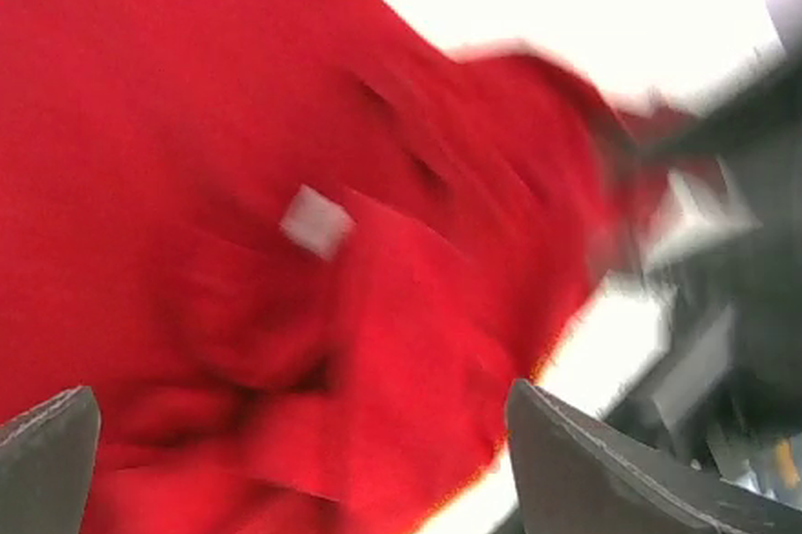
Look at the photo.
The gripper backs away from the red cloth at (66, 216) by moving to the right.
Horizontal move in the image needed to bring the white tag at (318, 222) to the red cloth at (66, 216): left.
